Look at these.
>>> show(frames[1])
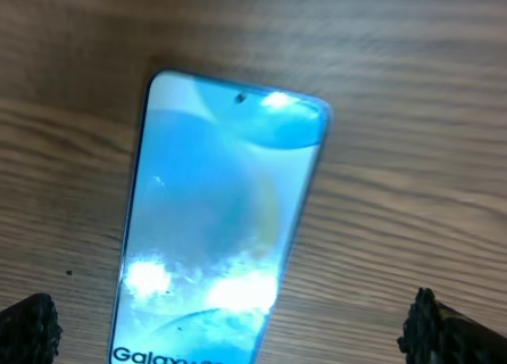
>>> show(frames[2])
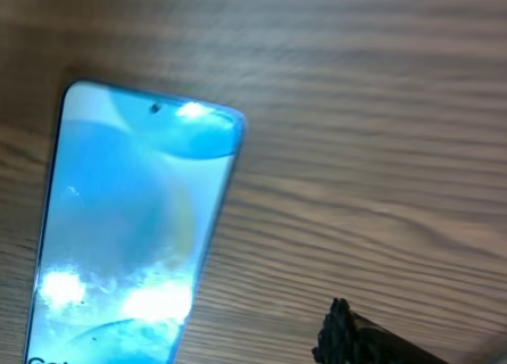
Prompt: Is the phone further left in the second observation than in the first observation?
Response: Yes

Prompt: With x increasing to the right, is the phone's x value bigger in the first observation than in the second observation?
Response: Yes

